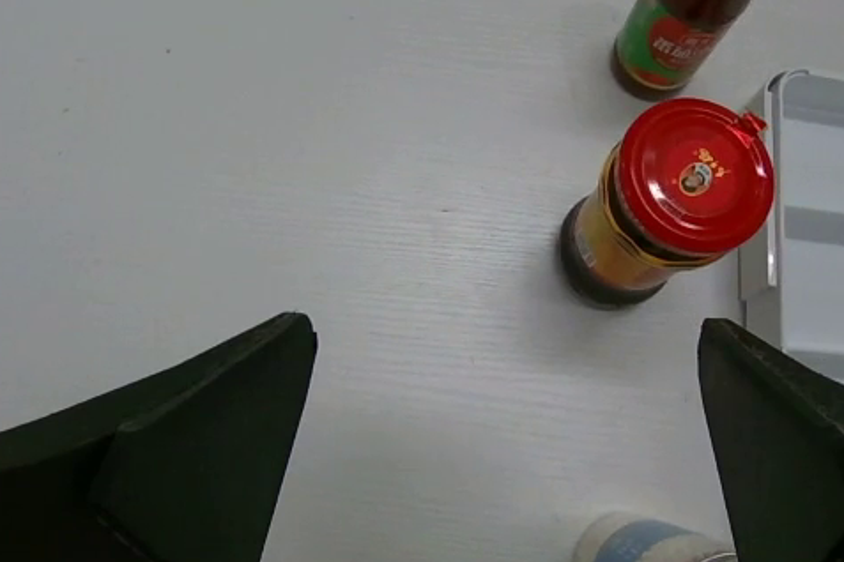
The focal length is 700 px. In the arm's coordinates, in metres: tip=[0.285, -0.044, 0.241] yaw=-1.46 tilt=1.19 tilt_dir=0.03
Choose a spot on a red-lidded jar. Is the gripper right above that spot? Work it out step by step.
Red-lidded jar: at (687, 184)
Where the gripper would land: (435, 411)
Gap right in the picture ≈ 0.087 m
Gap up in the picture ≈ 0.078 m
Picture right, in the arm's axes = (cos(yaw), sin(yaw)) = (cos(-1.46), sin(-1.46)) = (0.111, -0.994)
Picture up, in the arm's axes = (-sin(yaw), cos(yaw)) = (0.994, 0.111)
Move = gap right · picture right + gap up · picture up = 0.087 · (0.111, -0.994) + 0.078 · (0.994, 0.111) = (0.087, -0.078) m
Target = tip + move = (0.285, -0.044) + (0.087, -0.078) = (0.372, -0.122) m
Distance to move = √(0.087² + (-0.078)²) = 0.117 m
Lined up (within 0.02 m)? 0.117 ≥ 0.02, so no
